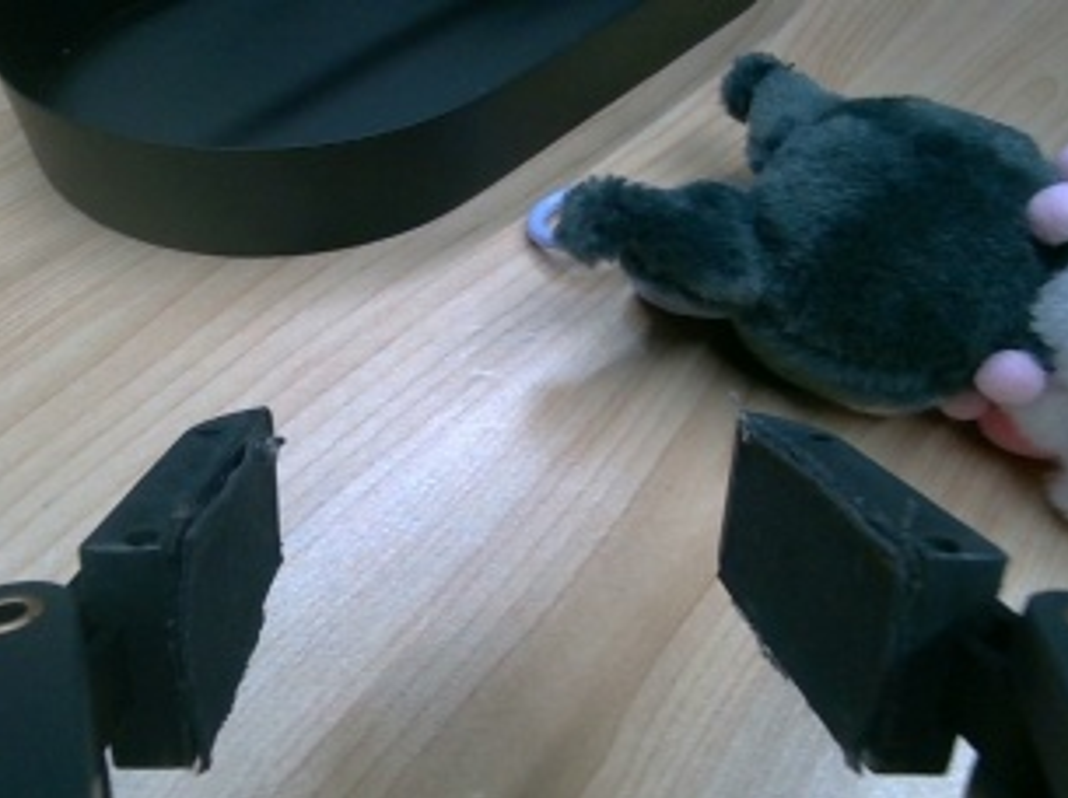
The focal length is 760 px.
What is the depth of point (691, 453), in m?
0.158
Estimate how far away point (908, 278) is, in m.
0.132
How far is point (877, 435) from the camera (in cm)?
16.1
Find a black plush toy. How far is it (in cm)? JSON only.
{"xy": [870, 264], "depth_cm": 13.4}
